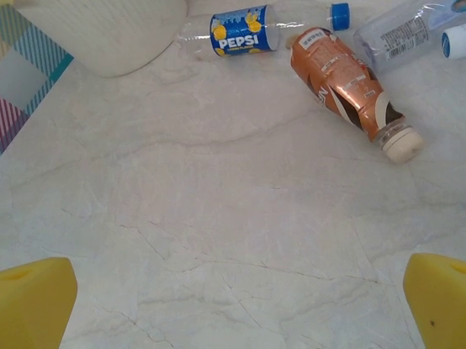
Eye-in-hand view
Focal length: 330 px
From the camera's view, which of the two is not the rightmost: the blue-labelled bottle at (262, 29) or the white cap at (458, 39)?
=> the blue-labelled bottle
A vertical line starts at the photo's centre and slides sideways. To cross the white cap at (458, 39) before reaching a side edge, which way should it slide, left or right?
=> right
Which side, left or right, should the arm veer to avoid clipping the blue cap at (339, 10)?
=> left
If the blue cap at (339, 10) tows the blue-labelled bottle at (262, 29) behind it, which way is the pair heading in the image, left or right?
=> right
